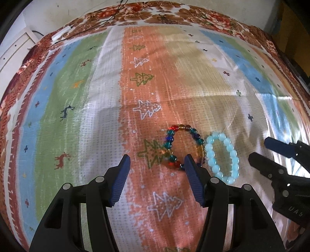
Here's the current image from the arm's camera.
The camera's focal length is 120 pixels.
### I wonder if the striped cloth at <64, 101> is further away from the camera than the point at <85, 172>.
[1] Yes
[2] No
[1] Yes

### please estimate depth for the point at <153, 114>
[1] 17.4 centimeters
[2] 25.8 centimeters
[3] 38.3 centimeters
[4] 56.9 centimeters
[1] 17.4 centimeters

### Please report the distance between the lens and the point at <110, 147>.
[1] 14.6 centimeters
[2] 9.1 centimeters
[1] 14.6 centimeters

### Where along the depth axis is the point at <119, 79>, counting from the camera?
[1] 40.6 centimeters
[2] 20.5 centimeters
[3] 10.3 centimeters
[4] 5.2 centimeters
[2] 20.5 centimeters

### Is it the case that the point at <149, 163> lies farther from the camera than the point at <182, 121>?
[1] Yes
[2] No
[2] No

